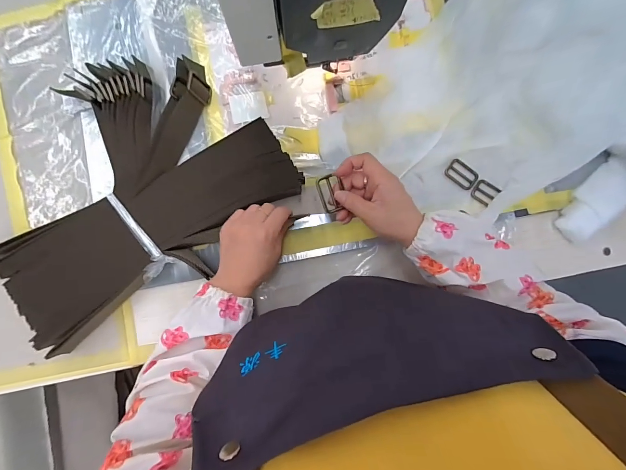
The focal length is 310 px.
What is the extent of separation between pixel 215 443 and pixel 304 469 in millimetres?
55

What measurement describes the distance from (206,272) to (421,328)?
268mm

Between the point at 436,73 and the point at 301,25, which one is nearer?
the point at 301,25

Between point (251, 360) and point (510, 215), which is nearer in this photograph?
point (251, 360)

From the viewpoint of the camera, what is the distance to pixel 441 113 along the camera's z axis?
0.416 m

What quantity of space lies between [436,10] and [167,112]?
405 mm

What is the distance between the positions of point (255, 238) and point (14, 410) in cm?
53.0

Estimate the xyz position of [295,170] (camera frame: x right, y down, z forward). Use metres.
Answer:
(-0.022, -0.082, 0.392)

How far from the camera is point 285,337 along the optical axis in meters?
0.244

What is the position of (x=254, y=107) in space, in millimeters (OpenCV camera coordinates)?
(-81, -177, 428)

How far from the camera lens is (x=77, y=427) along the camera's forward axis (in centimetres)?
62.8

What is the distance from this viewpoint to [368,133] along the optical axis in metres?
0.416

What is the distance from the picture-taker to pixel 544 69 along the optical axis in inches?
15.60

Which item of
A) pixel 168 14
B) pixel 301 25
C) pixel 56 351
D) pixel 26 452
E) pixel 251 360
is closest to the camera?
pixel 251 360

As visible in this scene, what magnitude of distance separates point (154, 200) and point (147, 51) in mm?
216

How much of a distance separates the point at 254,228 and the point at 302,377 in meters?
0.180

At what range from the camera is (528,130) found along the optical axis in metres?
0.409

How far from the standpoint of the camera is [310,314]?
26.6 cm

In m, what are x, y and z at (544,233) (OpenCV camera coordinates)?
(0.333, -0.002, 0.442)

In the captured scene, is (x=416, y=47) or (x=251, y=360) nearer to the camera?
(x=251, y=360)

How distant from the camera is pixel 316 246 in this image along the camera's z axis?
0.425 metres

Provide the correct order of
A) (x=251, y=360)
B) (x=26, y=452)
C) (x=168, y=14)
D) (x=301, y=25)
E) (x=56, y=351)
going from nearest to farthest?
(x=251, y=360), (x=301, y=25), (x=56, y=351), (x=168, y=14), (x=26, y=452)

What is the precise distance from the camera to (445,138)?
42.2 centimetres
